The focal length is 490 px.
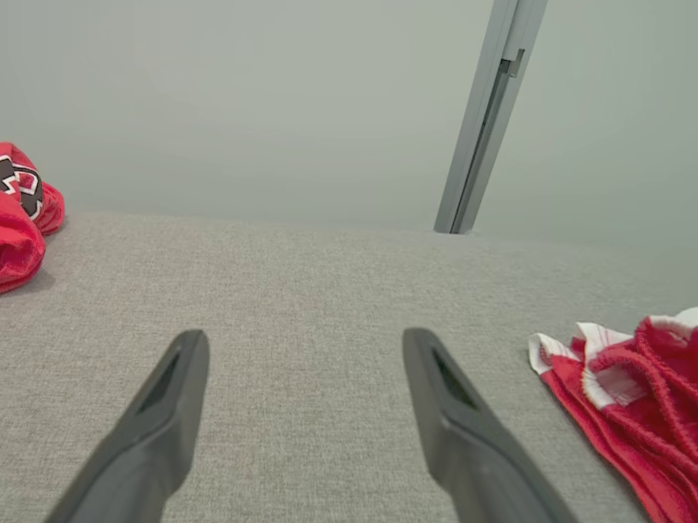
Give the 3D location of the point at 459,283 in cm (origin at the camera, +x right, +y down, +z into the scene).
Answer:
(7.8, 1.6, 36.2)

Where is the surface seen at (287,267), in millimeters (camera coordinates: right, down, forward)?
(-44, 4, 348)

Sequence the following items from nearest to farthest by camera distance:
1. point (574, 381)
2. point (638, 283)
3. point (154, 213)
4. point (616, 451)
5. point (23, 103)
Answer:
point (616, 451)
point (574, 381)
point (638, 283)
point (23, 103)
point (154, 213)

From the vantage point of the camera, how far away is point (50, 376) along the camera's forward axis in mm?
227

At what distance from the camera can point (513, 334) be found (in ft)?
1.014

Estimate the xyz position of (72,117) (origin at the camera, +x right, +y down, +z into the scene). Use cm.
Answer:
(-35.5, -18.6, 62.0)

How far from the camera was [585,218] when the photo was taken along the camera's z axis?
2.643 feet

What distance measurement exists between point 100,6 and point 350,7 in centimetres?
29.3

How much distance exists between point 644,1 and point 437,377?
2.452 ft

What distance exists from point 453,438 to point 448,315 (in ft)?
0.811

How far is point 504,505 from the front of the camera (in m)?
0.065

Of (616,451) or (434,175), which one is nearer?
(616,451)

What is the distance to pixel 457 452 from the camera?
7.5 centimetres

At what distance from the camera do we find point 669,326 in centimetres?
25.3

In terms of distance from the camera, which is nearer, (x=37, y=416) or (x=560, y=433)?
(x=37, y=416)

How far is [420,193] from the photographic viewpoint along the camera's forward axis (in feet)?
2.440

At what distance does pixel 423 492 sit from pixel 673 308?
0.273 meters

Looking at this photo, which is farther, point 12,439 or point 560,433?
point 560,433

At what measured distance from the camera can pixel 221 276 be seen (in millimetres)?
326

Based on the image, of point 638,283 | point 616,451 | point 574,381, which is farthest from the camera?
point 638,283

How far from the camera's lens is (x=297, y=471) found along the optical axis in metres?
0.201

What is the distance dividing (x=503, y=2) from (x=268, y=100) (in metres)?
0.312

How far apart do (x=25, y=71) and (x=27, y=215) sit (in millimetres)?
414
